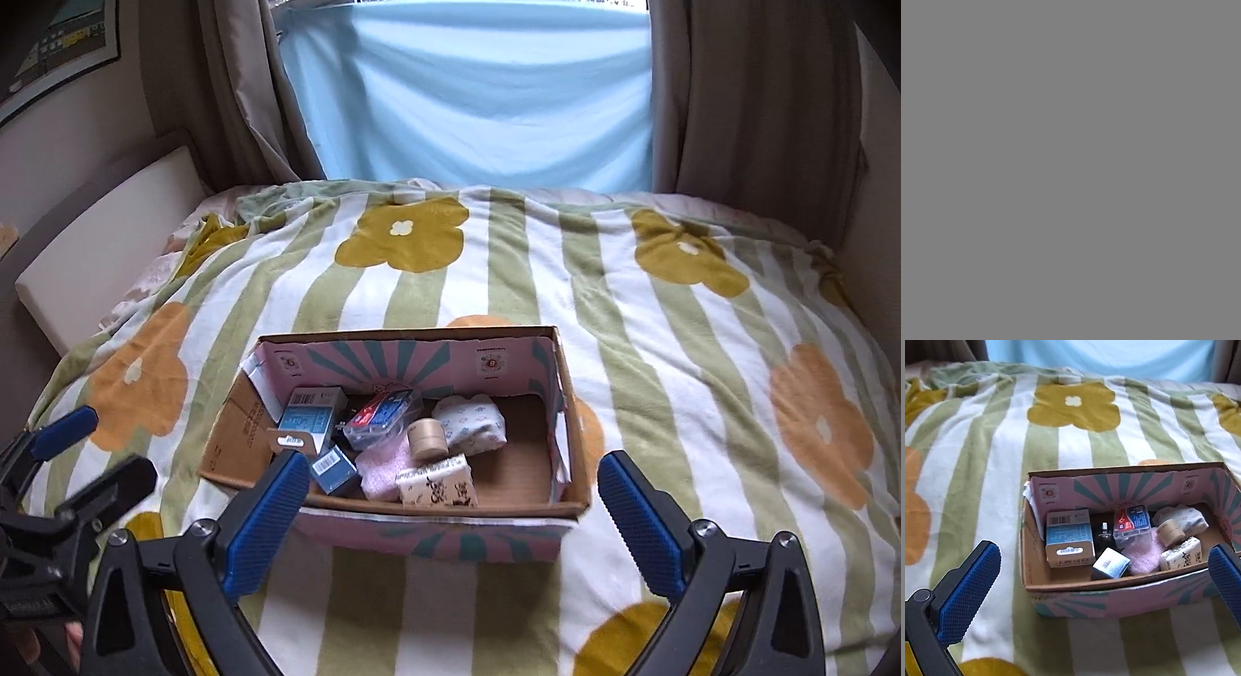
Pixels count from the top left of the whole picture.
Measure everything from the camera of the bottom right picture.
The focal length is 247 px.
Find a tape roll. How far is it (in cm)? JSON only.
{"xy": [1170, 532], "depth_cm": 35.0}
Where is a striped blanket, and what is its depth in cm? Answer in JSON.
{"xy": [944, 468], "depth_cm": 41.0}
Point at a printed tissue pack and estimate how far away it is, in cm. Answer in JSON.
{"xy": [1183, 557], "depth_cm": 33.1}
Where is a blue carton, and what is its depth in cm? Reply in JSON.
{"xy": [1070, 538], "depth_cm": 34.9}
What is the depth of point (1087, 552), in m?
0.335
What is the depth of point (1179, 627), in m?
0.300
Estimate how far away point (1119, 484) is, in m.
0.385
